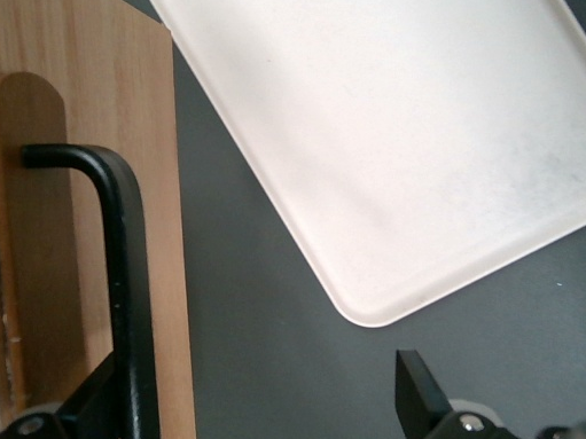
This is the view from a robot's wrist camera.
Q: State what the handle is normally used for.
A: It is normally gripped by hand to pull or move whatever it is attached to.
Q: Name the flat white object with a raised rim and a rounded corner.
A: A white tray
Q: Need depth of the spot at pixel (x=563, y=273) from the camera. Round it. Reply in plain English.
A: 14 inches from the camera.
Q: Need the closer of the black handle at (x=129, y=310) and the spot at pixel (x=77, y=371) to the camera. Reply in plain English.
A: The black handle at (x=129, y=310) is in front.
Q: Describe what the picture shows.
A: A white tray with a rounded corner lies on a dark grey surface beside a wooden object with a curved black handle, with black gripper parts at the bottom edge.
